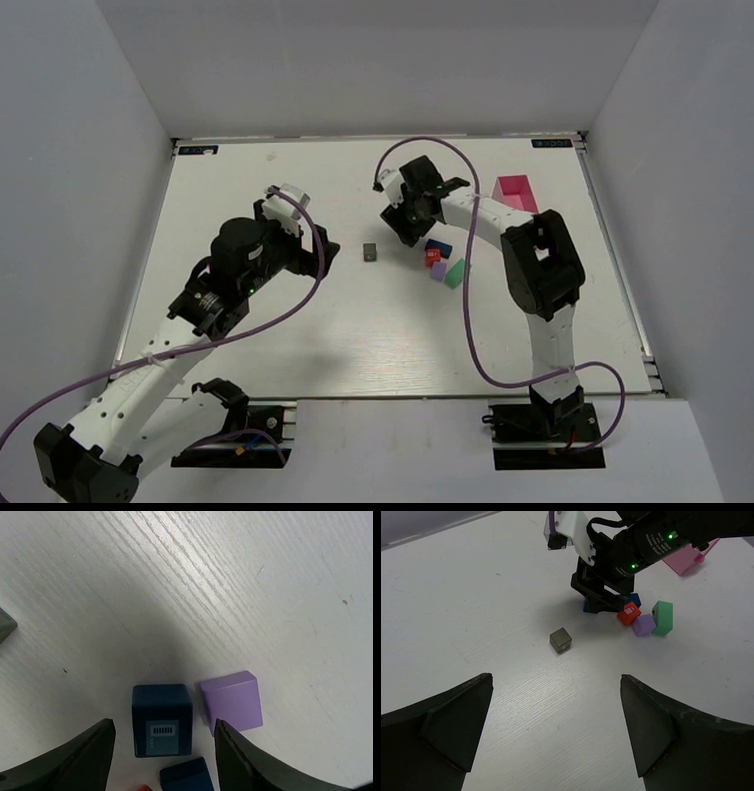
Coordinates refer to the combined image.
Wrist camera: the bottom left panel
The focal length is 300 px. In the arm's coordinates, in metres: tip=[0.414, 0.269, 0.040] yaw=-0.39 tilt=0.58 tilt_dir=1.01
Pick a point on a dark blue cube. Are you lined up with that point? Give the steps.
Dark blue cube: pixel (162, 720)
Spot straight below the gripper: (164, 726)
Offset right in the image: about -0.001 m
Offset up in the image: about 0.005 m
Image right, in the arm's axes = (cos(yaw), sin(yaw)) = (cos(-0.39), sin(-0.39)) = (0.925, -0.380)
Image up, in the arm's axes = (-sin(yaw), cos(yaw)) = (0.380, 0.925)
Move = offset right * image right + offset up * image up = -0.001 * (0.925, -0.380) + 0.005 * (0.380, 0.925) = (0.001, 0.005) m
New position = tip + move = (0.414, 0.269) + (0.001, 0.005) = (0.415, 0.274) m
Distance to move = sqrt(0.001^2 + 0.005^2) = 0.005 m
Lined up (within 0.02 m)? 0.005 < 0.02, so yes
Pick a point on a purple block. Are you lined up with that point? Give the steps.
Purple block: pixel (231, 701)
Spot straight below the gripper: (164, 726)
Offset right in the image: about 0.038 m
Offset up in the image: about 0.007 m
Image right, in the arm's axes = (cos(yaw), sin(yaw)) = (cos(-0.39), sin(-0.39)) = (0.925, -0.380)
Image up, in the arm's axes = (-sin(yaw), cos(yaw)) = (0.380, 0.925)
Move = offset right * image right + offset up * image up = 0.038 * (0.925, -0.380) + 0.007 * (0.380, 0.925) = (0.038, -0.008) m
New position = tip + move = (0.414, 0.269) + (0.038, -0.008) = (0.452, 0.261) m
Distance to move = sqrt(0.038^2 + (-0.008)^2) = 0.039 m
Lined up (within 0.02 m)? 0.039 >= 0.02, so no
